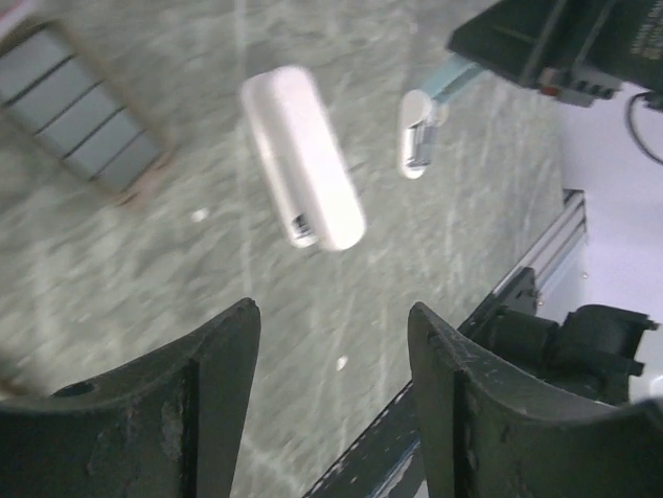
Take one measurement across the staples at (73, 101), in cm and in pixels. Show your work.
Physical span: about 4.6 cm
Endpoints: (34, 140), (108, 68)
Span in pixels = sqrt((108 - 34)^2 + (140 - 68)^2) = 103 px
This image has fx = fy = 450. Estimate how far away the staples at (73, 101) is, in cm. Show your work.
Distance from the camera = focal length * physical span / span in pixels = 450 * 4.6 / 103 = 20.1 cm
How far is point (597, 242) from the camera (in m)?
0.686
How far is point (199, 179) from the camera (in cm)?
24.4
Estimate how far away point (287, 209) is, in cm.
27.7
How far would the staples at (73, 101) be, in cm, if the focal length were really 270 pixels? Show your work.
Distance from the camera = focal length * physical span / span in pixels = 270 * 4.6 / 103 = 12.1 cm
